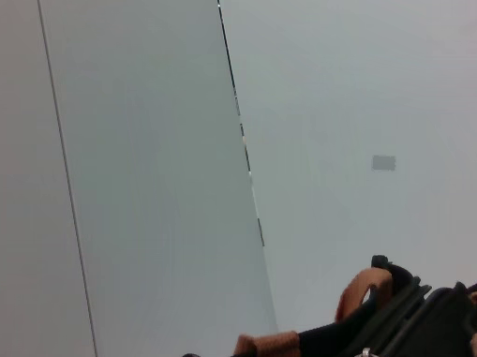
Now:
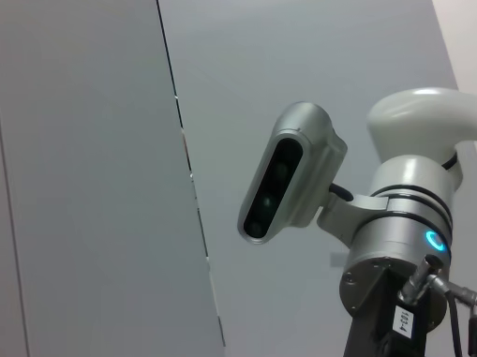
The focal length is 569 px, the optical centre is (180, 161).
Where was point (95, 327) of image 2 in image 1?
[140, 219]
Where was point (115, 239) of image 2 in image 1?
[158, 139]
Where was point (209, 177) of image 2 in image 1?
[251, 81]
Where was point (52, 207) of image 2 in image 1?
[96, 105]
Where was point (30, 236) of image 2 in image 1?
[76, 131]
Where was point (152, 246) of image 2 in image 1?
[194, 148]
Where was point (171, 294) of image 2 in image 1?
[213, 194]
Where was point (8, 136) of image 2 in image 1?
[51, 32]
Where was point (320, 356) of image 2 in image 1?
[359, 255]
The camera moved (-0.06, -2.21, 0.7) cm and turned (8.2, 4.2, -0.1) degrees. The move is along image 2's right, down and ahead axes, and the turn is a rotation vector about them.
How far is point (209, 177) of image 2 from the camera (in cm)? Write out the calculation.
In image 1: (251, 81)
Lens distortion: small
Corrected for the turn = (251, 81) rotated by (-8.2, -4.2, 0.1) degrees = (208, 163)
Disparity in y = 163 - 177 = -14 px
Pixels from centre = 163 - 161 = 2 px
Depth = (focal length * move down - pixels from centre * move ahead) / disparity = (569 * (-2.21) - 2 * 0.7) / (-14) = (-1257.49 - 1.4) / (-14) = -1258.89 / (-14) = 89.9 cm
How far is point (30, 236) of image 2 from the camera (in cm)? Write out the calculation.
In image 1: (76, 131)
Lens distortion: small
Corrected for the turn = (76, 131) rotated by (-8.2, -4.2, 0.1) degrees = (32, 213)
Disparity in y = 213 - 236 = -23 px
Pixels from centre = 213 - 161 = 52 px
Depth = (focal length * move down - pixels from centre * move ahead) / disparity = (569 * (-2.21) - 52 * 0.7) / (-23) = (-1257.49 - 36.4) / (-23) = -1293.89 / (-23) = 56.3 cm
